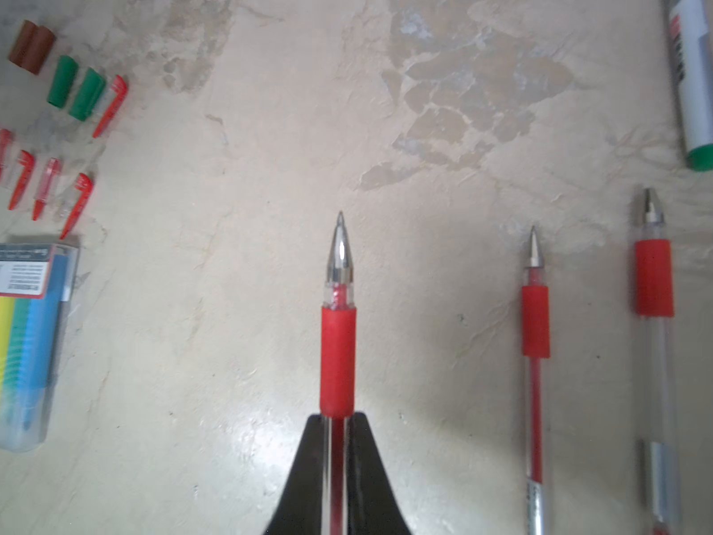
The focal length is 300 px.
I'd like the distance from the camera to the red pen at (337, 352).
8.4 centimeters

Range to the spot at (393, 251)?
16.6 centimeters

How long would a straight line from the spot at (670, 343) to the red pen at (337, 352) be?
14.2 centimeters

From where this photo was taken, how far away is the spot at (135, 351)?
19.6 centimeters

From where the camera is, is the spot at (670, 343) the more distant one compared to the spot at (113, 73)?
no

